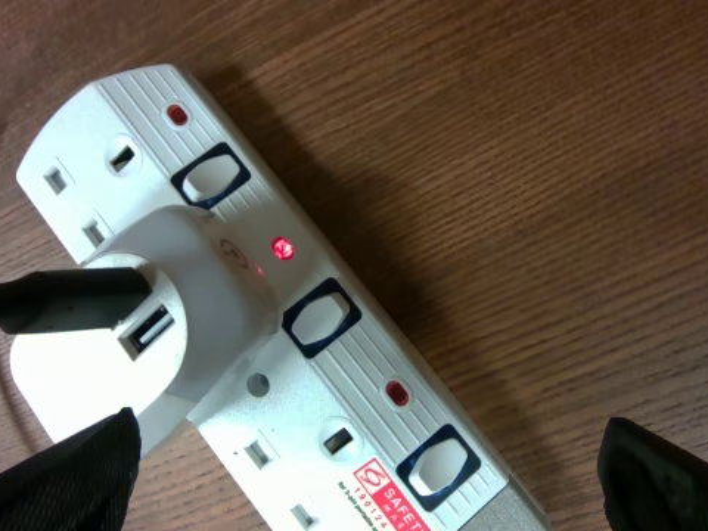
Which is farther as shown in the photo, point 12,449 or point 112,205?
point 12,449

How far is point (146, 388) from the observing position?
11.0 cm

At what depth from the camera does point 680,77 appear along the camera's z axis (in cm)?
13.4

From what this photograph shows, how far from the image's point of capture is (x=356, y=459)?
5.30 inches

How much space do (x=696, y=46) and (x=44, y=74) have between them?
0.223 meters

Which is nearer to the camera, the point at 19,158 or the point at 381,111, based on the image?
the point at 381,111

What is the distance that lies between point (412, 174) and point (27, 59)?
157 millimetres

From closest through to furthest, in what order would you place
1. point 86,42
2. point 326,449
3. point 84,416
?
point 84,416
point 326,449
point 86,42

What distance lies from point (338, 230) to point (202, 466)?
10.0 centimetres

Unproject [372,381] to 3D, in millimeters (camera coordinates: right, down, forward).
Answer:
(5, 33, 136)

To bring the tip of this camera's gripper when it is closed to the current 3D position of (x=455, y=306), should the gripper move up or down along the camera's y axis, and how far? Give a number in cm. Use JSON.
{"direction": "up", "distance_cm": 2.2}

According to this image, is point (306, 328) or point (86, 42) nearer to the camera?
point (306, 328)

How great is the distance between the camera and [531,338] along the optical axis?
0.147 meters

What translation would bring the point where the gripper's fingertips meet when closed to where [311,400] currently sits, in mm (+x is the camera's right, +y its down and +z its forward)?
(-15, 4, 42)

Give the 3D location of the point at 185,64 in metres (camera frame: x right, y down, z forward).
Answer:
(-0.060, -0.072, 0.171)

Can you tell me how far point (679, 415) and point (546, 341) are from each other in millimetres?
43

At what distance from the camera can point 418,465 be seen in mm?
132

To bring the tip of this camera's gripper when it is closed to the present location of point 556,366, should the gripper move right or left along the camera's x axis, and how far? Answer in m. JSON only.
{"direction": "right", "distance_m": 0.060}

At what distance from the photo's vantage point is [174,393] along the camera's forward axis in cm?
11.2

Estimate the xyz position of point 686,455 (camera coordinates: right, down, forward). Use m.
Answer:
(0.053, 0.030, 0.073)

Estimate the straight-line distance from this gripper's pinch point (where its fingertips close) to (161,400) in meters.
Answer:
0.050

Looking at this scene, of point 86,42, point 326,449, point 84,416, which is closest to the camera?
point 84,416

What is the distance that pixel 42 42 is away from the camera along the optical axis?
18.5cm

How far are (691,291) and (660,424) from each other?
0.041 m

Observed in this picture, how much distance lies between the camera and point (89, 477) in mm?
80

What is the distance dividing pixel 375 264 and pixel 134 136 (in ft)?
0.276

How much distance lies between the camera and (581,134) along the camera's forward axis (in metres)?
0.141
